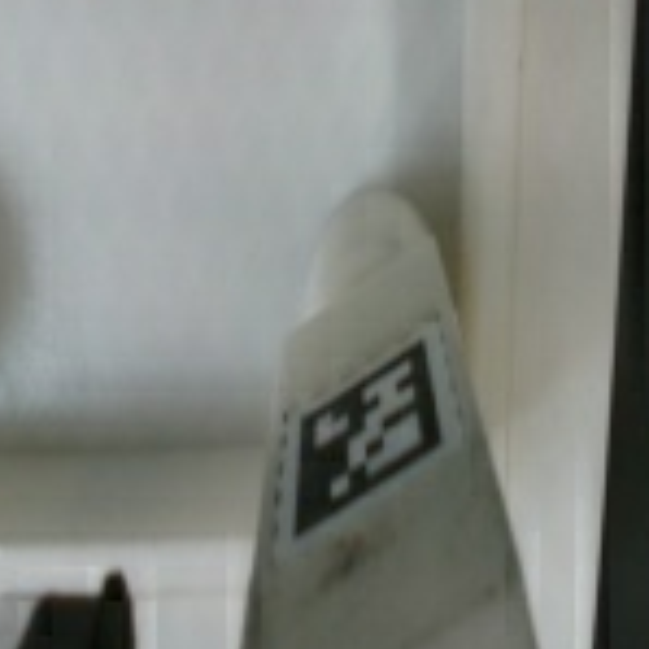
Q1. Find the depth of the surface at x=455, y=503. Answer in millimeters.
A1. About 78 millimeters.

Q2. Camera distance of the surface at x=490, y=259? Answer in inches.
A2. About 5.1 inches.

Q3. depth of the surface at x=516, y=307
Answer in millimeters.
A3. About 132 millimeters.

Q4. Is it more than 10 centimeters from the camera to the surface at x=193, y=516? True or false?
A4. True.

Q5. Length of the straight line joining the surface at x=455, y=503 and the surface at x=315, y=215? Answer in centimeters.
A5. About 8.3 centimeters.

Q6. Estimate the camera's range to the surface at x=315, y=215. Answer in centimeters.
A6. About 15.6 centimeters.

